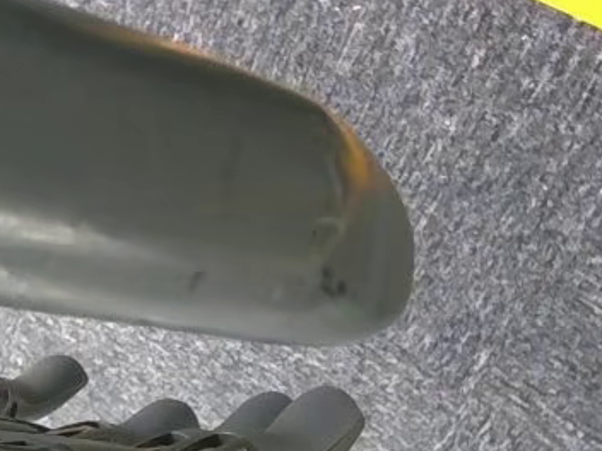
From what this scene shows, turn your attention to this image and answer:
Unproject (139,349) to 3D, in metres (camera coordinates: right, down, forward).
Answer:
(-0.143, 0.110, 0.665)

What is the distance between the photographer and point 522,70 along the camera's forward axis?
46.3cm

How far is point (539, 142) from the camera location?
1.541 ft

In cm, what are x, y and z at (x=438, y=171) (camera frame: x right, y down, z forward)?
(8.3, -3.3, 50.3)

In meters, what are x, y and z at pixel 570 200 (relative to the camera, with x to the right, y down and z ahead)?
(0.150, -0.014, 0.471)

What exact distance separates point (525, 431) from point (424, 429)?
0.07 m

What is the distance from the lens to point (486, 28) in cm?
46.5

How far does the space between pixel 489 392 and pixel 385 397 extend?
0.07m

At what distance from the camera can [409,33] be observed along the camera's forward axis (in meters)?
0.49

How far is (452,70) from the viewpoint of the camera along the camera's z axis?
0.48 meters

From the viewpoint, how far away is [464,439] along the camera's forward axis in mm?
547

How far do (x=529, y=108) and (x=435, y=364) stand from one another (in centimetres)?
18.2

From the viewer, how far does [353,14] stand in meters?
0.50

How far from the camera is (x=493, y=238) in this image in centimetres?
49.8

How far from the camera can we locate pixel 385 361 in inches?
21.99
